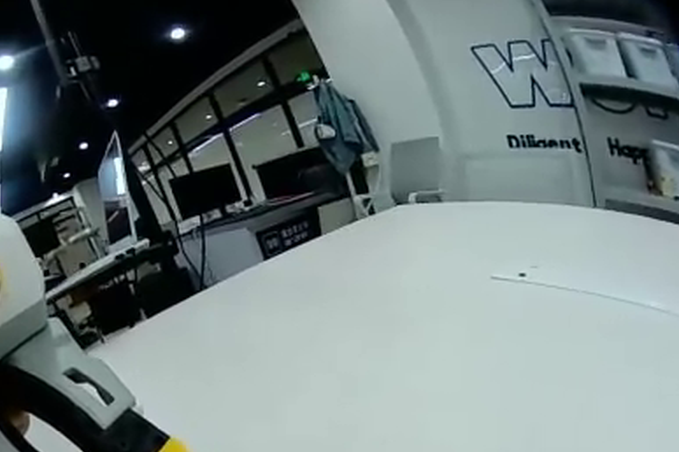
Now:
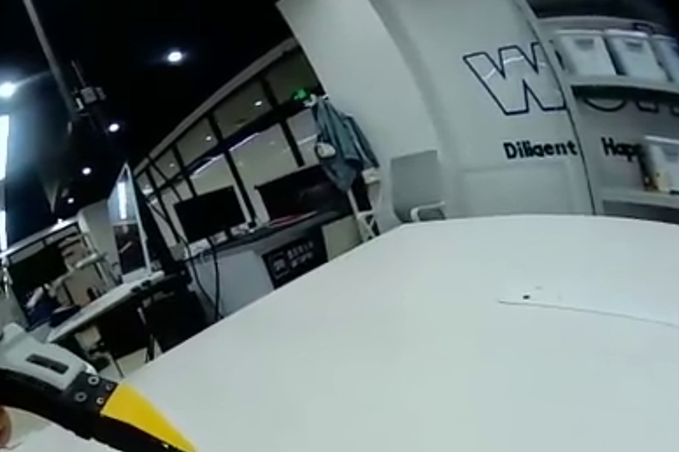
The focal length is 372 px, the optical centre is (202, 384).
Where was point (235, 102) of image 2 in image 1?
[237, 82]
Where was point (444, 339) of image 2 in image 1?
[436, 310]
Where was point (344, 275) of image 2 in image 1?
[337, 250]
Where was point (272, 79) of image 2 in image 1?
[275, 60]
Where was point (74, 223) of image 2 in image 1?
[69, 198]
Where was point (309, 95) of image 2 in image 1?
[312, 77]
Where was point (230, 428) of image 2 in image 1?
[204, 393]
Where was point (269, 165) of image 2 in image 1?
[268, 146]
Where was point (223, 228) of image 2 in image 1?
[218, 206]
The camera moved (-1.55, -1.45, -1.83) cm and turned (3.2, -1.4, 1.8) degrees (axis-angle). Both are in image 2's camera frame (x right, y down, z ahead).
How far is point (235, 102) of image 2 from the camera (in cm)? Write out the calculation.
Match in image 1: (237, 82)
Lens distortion: too large to triangulate
Estimated depth ~ 303.9 cm
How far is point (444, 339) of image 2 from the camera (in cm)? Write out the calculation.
Match in image 1: (436, 310)
Lens distortion: too large to triangulate
Estimated depth ~ 29.9 cm
